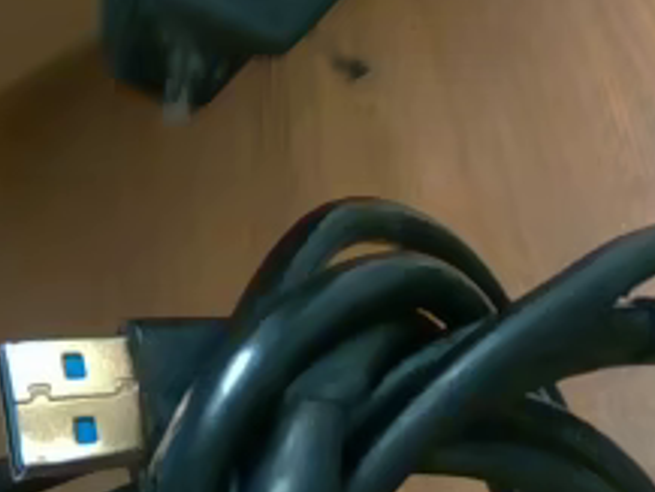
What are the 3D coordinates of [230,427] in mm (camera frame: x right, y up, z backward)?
(-8, -15, -80)

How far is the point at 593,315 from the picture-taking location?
4.14 inches

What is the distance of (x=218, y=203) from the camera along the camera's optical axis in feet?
2.164

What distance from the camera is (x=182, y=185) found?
692 mm

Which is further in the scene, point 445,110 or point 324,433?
point 445,110

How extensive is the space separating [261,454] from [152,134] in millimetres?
691

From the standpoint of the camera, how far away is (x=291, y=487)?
78mm

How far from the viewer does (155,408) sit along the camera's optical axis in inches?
3.87

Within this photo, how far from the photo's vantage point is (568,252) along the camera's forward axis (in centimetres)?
50.0

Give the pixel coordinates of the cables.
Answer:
(457, 442)

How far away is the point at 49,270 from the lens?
2.314ft

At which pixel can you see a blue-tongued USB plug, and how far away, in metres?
(67, 402), 0.096 metres

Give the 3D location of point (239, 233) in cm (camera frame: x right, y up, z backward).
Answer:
(-5.7, 0.7, -62.8)

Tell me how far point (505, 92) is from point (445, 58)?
0.199 ft

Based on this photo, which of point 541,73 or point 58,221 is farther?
point 58,221

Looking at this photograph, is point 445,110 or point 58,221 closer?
point 445,110

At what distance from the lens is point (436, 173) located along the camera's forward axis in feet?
1.901

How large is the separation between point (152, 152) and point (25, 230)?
121mm

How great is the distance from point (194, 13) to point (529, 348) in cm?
4.6
